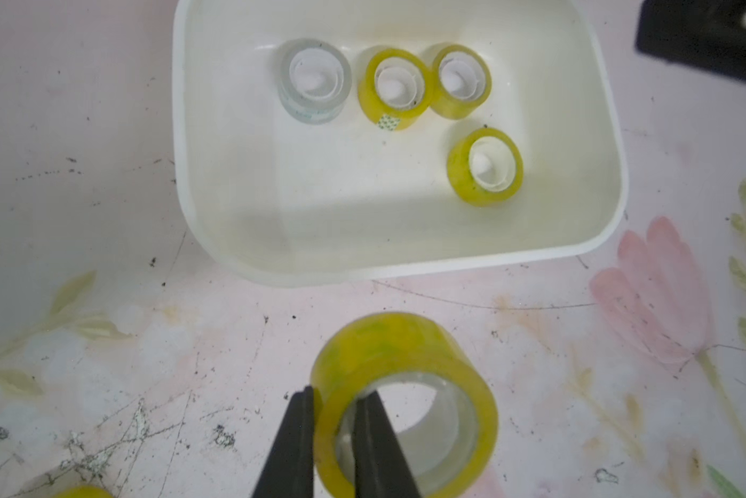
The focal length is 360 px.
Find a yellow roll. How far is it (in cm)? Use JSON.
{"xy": [398, 78], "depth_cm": 25.9}
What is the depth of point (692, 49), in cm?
10.0
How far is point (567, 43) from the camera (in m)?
0.245
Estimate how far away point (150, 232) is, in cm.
21.1
